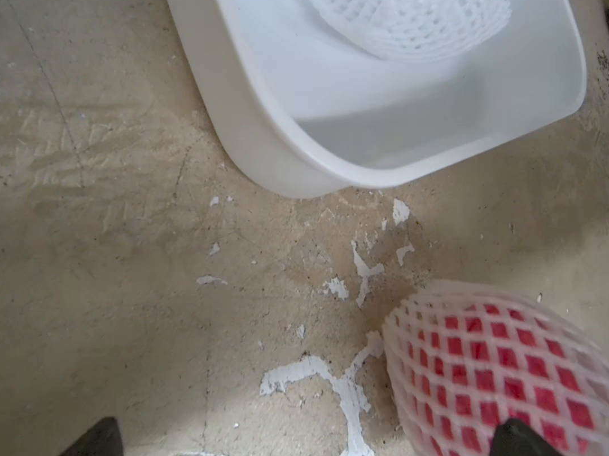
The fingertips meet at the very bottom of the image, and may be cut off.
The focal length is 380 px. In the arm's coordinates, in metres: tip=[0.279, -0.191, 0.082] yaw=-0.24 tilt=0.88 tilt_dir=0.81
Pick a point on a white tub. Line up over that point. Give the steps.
White tub: at (325, 116)
Where the gripper would land: (220, 402)
Error right in the picture ≈ 0.048 m
Error up in the picture ≈ 0.131 m
Picture right, in the arm's axes = (cos(yaw), sin(yaw)) = (cos(-0.24), sin(-0.24)) = (0.971, -0.238)
Picture up, in the arm's axes = (-sin(yaw), cos(yaw)) = (0.238, 0.971)
Move = error right × picture right + error up × picture up = 0.048 × (0.971, -0.238) + 0.131 × (0.238, 0.971) = (0.078, 0.116) m
Target = tip + move = (0.279, -0.191) + (0.078, 0.116) = (0.357, -0.075) m
Length of the move = √(0.078² + 0.116²) = 0.140 m
Lined up before the move (within 0.02 m)? 0.140 ≥ 0.02, so no
